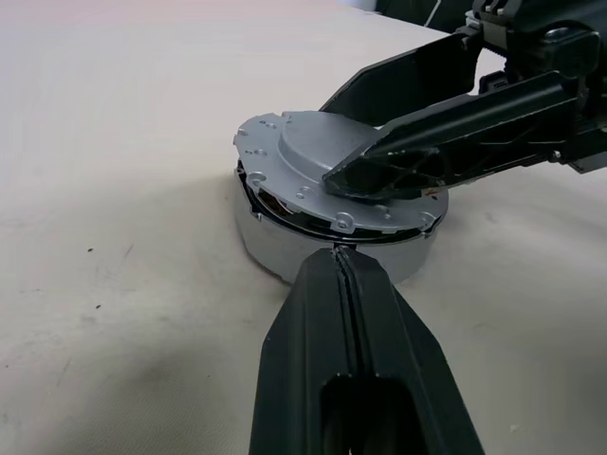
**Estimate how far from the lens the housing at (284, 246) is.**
approximately 5.2 inches

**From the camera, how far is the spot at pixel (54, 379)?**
approximately 4.3 inches

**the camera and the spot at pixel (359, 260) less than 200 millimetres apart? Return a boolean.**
true

